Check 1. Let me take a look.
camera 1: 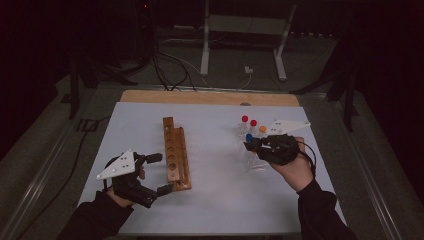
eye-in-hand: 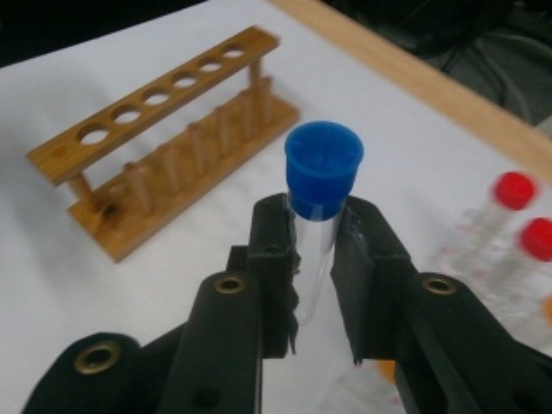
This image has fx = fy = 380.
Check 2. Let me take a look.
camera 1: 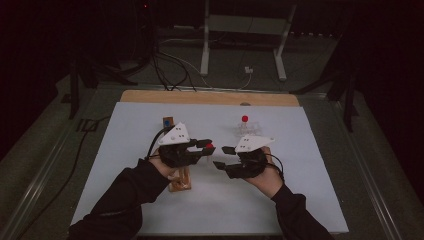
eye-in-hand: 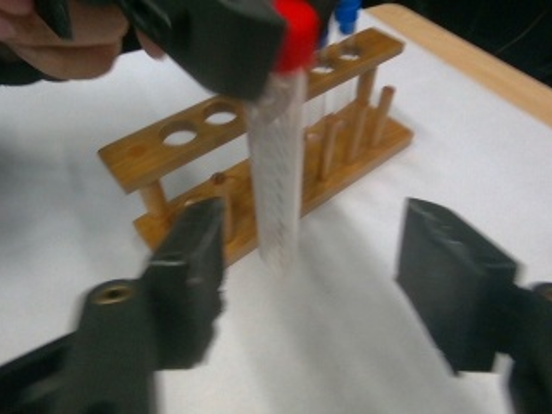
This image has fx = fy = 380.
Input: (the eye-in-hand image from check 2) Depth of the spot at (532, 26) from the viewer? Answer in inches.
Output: 49.4 in
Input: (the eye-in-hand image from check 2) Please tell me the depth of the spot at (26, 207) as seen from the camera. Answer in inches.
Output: 11.6 in
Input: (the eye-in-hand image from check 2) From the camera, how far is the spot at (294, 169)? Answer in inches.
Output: 4.6 in
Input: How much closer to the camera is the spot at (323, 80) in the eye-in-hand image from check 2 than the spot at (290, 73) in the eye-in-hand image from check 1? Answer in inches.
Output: 8.1 in
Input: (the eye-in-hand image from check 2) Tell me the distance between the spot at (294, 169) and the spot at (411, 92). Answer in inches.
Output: 13.1 in
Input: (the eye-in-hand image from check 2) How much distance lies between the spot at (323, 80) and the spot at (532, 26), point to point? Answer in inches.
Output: 54.9 in
